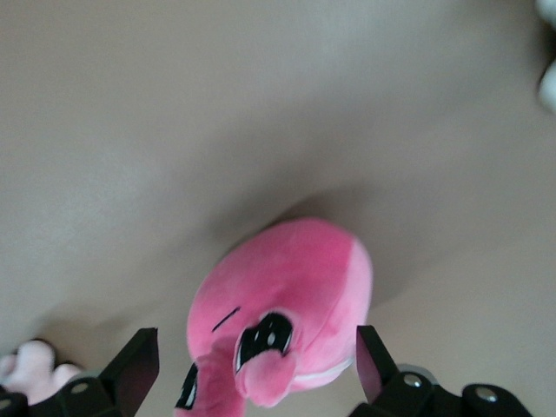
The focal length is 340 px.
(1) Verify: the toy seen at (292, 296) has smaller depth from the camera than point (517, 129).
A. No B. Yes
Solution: B. Yes
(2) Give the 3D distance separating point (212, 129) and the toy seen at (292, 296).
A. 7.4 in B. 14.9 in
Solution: A. 7.4 in
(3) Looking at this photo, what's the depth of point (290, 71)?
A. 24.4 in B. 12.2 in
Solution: B. 12.2 in
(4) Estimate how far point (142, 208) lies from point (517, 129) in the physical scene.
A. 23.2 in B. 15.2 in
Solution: B. 15.2 in
